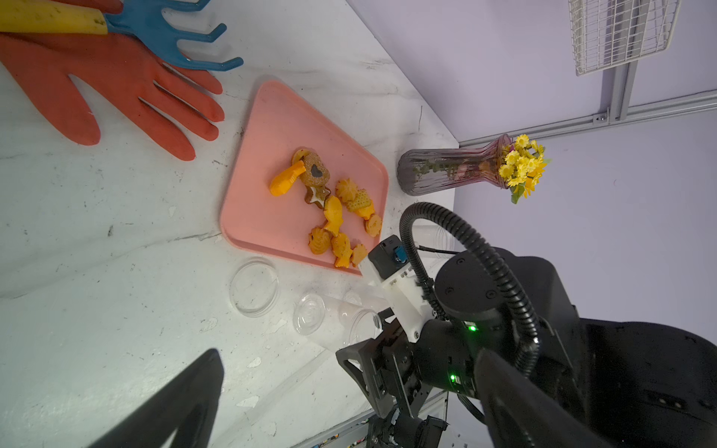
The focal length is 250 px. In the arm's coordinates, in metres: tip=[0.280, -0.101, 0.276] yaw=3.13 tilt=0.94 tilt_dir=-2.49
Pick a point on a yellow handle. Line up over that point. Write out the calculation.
Yellow handle: pixel (56, 19)
Going straight down, the gripper lands at: (174, 281)
Offset right in the picture ≈ -0.090 m
Offset up in the picture ≈ 0.202 m
Picture right, in the arm's axes = (cos(yaw), sin(yaw)) = (cos(3.13), sin(3.13)) = (-1.000, 0.012)
Picture up, in the arm's axes = (-sin(yaw), cos(yaw)) = (-0.012, -1.000)
Move = offset right × picture right + offset up × picture up = -0.090 × (-1.000, 0.012) + 0.202 × (-0.012, -1.000) = (0.088, -0.203) m
New position = tip + move = (0.280, -0.101) + (0.088, -0.203) = (0.368, -0.304) m
Distance to move = √(0.088² + (-0.203)²) = 0.221 m
Lined up before moving (within 0.02 m)? 0.221 ≥ 0.02, so no
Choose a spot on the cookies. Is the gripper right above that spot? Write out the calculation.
Cookies: pixel (334, 209)
Going straight down, the gripper lands at: (174, 281)
Offset right in the picture ≈ 0.211 m
Offset up in the picture ≈ 0.086 m
Picture right, in the arm's axes = (cos(yaw), sin(yaw)) = (cos(3.13), sin(3.13)) = (-1.000, 0.012)
Picture up, in the arm's axes = (-sin(yaw), cos(yaw)) = (-0.012, -1.000)
Move = offset right × picture right + offset up × picture up = 0.211 × (-1.000, 0.012) + 0.086 × (-0.012, -1.000) = (-0.212, -0.083) m
New position = tip + move = (0.280, -0.101) + (-0.212, -0.083) = (0.068, -0.184) m
Distance to move = √((-0.212)² + (-0.083)²) = 0.228 m
Lined up (within 0.02 m)? 0.228 ≥ 0.02, so no
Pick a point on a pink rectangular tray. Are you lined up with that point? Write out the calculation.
Pink rectangular tray: pixel (271, 127)
Going straight down, the gripper lands at: (174, 281)
Offset right in the picture ≈ 0.104 m
Offset up in the picture ≈ 0.186 m
Picture right, in the arm's axes = (cos(yaw), sin(yaw)) = (cos(3.13), sin(3.13)) = (-1.000, 0.012)
Picture up, in the arm's axes = (-sin(yaw), cos(yaw)) = (-0.012, -1.000)
Move = offset right × picture right + offset up × picture up = 0.104 × (-1.000, 0.012) + 0.186 × (-0.012, -1.000) = (-0.106, -0.185) m
New position = tip + move = (0.280, -0.101) + (-0.106, -0.185) = (0.174, -0.286) m
Distance to move = √((-0.106)² + (-0.185)²) = 0.213 m
Lined up (within 0.02 m)? 0.213 ≥ 0.02, so no
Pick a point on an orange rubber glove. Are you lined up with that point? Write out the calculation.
Orange rubber glove: pixel (116, 85)
Going straight down, the gripper lands at: (174, 281)
Offset right in the picture ≈ -0.055 m
Offset up in the picture ≈ 0.171 m
Picture right, in the arm's axes = (cos(yaw), sin(yaw)) = (cos(3.13), sin(3.13)) = (-1.000, 0.012)
Picture up, in the arm's axes = (-sin(yaw), cos(yaw)) = (-0.012, -1.000)
Move = offset right × picture right + offset up × picture up = -0.055 × (-1.000, 0.012) + 0.171 × (-0.012, -1.000) = (0.053, -0.172) m
New position = tip + move = (0.280, -0.101) + (0.053, -0.172) = (0.333, -0.273) m
Distance to move = √(0.053² + (-0.172)²) = 0.180 m
Lined up (within 0.02 m)? 0.180 ≥ 0.02, so no
